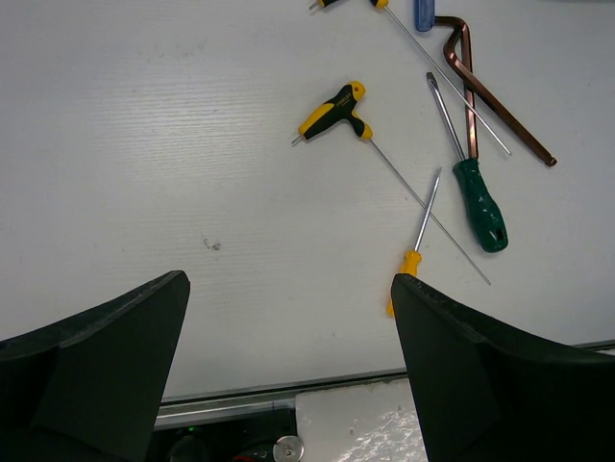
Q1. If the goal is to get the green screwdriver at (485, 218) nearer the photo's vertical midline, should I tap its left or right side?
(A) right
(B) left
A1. (A)

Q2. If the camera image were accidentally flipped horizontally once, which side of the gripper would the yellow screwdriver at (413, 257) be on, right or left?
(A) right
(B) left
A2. (B)

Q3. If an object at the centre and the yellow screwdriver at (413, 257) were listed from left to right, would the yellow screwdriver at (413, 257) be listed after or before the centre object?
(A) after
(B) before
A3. (A)

